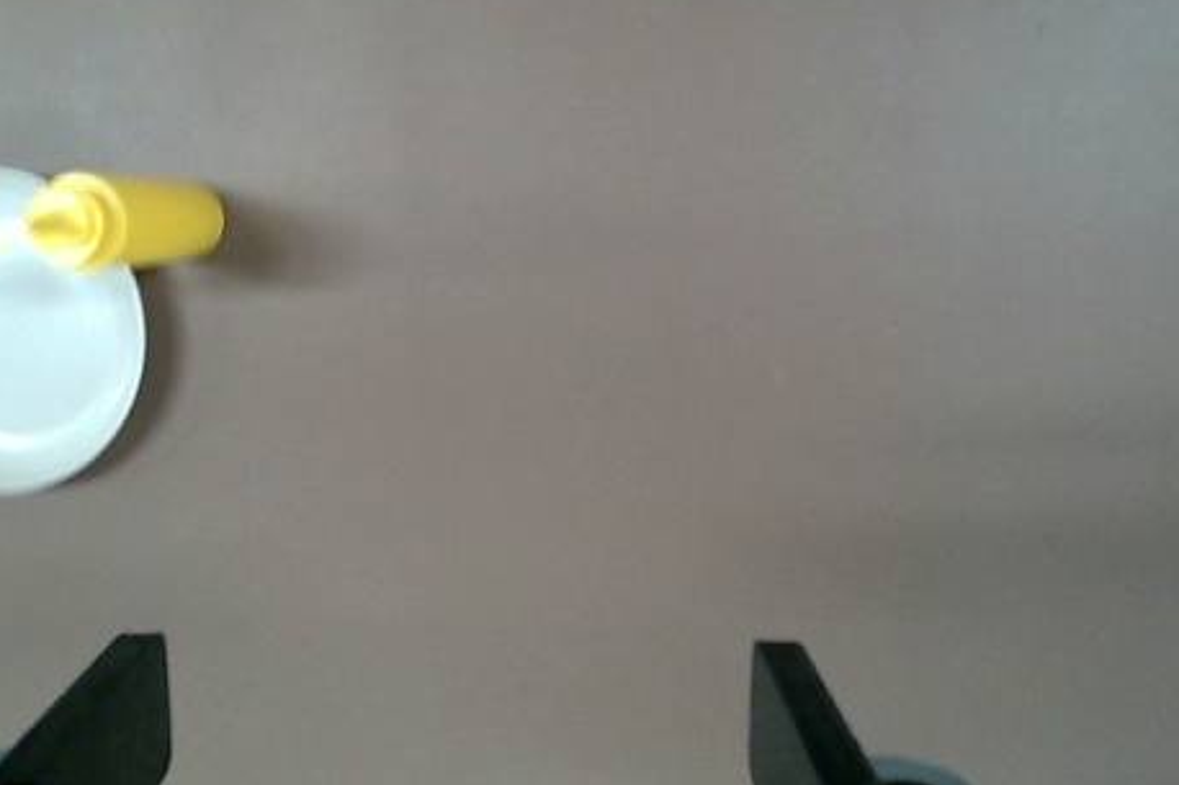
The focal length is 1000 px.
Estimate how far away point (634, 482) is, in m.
0.611
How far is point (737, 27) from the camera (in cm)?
58.3
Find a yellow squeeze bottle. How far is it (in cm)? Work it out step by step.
Pixel: (91, 220)
Edge pixels: (124, 176), (124, 263)
Size in the image = 263 - 176 = 87 px
Real size ~ 4.4 cm
Depth = focal length * real size / size in the image = 1000 * 4.4 / 87 = 50.6 cm
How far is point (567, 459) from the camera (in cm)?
61.2
